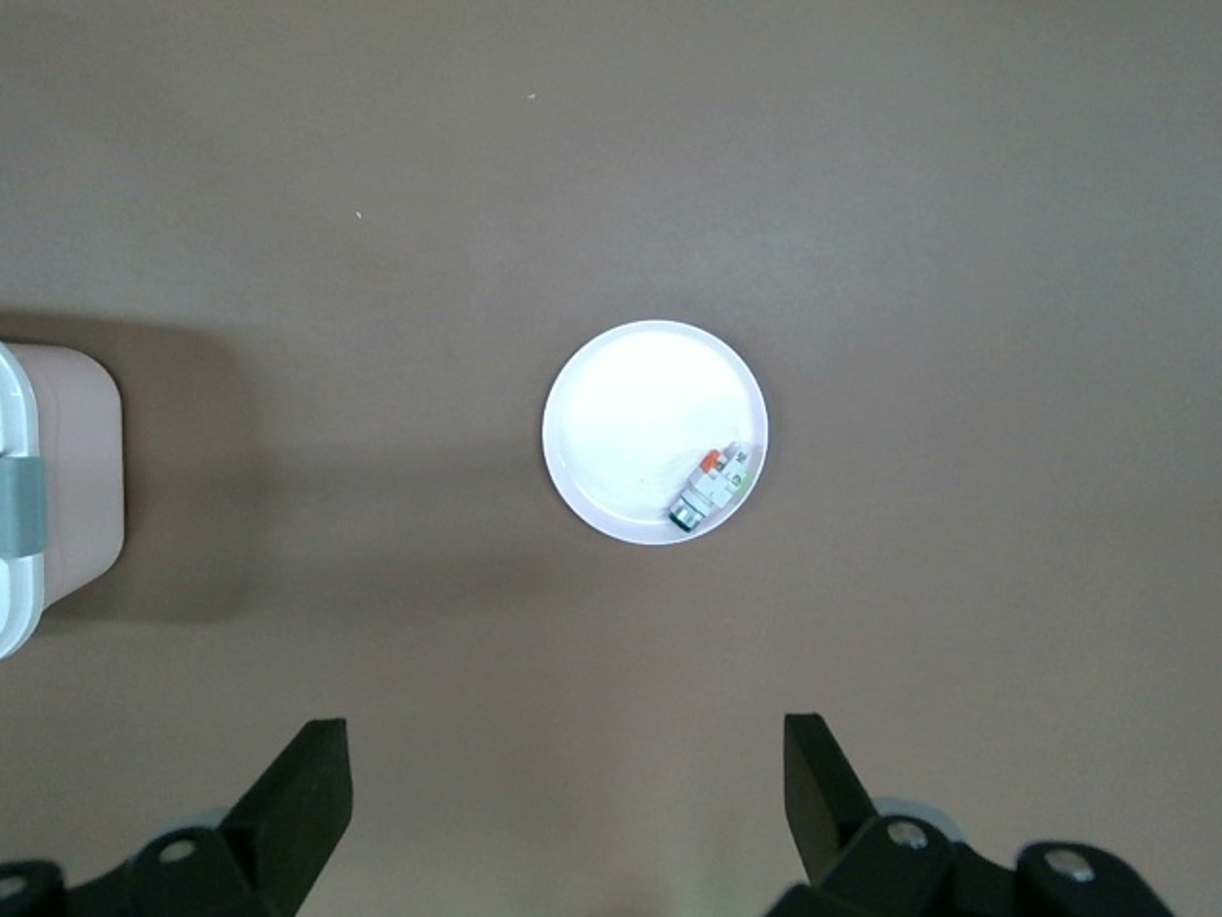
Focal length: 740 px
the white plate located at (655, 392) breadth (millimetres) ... 184
